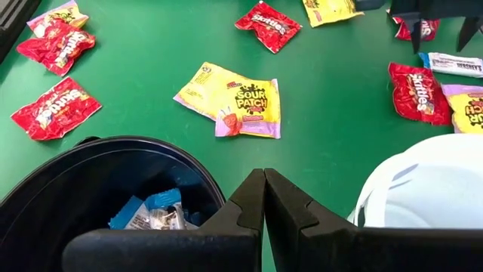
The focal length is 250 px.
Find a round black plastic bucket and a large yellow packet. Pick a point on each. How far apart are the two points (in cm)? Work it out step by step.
Round black plastic bucket: at (64, 202), depth: about 17.9 cm
Large yellow packet: at (327, 11), depth: about 38.9 cm
Offset in the image plane: about 36.7 cm
Depth offset = 38.9 - 17.9 = 21.0 cm
Total distance = sqrt(offset in the image plane^2 + depth offset^2) = sqrt(36.7^2 + 21.0^2) = 42.3 cm
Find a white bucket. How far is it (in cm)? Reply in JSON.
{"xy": [421, 193], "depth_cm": 22.8}
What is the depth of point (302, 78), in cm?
33.5
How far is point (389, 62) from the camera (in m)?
0.349
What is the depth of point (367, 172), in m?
0.275
